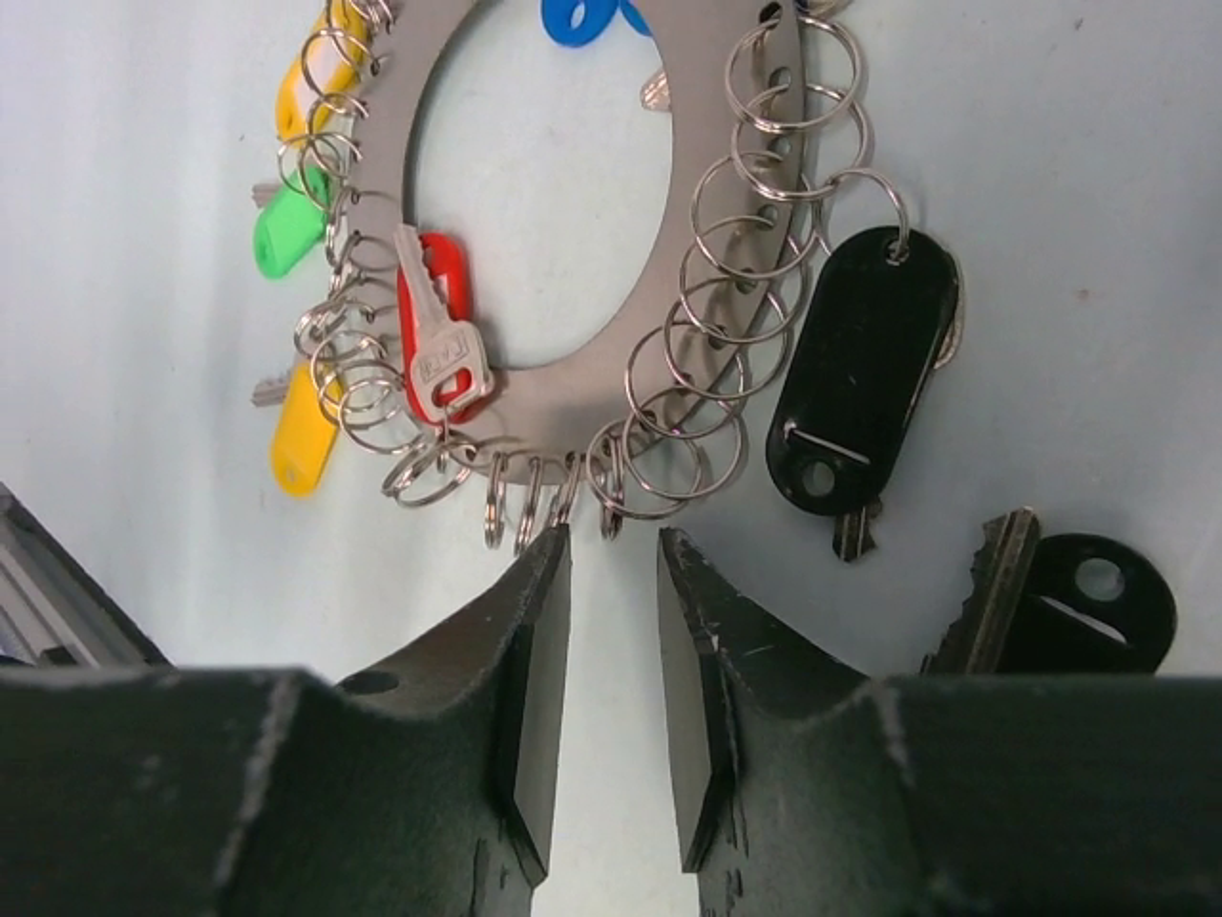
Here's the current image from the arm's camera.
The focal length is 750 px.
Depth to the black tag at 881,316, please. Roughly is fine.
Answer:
5 inches from the camera.
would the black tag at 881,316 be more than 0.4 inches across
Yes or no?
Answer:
yes
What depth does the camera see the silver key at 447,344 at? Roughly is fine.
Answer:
Approximately 7 inches.
